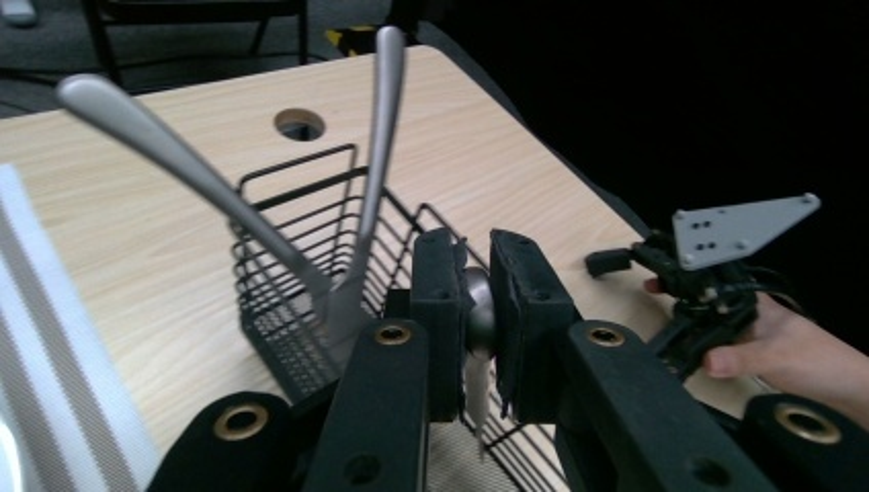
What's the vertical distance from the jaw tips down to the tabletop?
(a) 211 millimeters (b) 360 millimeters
a
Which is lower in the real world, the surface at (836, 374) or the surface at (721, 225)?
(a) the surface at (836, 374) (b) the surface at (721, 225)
a
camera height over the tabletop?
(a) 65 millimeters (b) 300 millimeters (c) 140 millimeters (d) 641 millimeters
b
